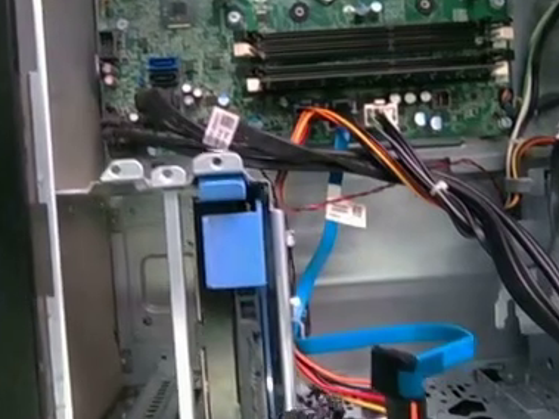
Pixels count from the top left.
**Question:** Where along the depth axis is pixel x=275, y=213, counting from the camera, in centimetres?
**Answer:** 21.9 centimetres.

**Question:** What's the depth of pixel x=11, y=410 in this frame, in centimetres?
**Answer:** 19.1 centimetres.

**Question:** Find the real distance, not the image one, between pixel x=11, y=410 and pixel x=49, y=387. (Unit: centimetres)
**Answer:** 1.4 centimetres.

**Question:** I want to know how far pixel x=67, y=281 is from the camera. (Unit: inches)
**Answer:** 10.7 inches.

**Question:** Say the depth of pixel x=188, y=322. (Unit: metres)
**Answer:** 0.213 metres.

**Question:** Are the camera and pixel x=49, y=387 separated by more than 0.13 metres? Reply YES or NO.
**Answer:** YES.

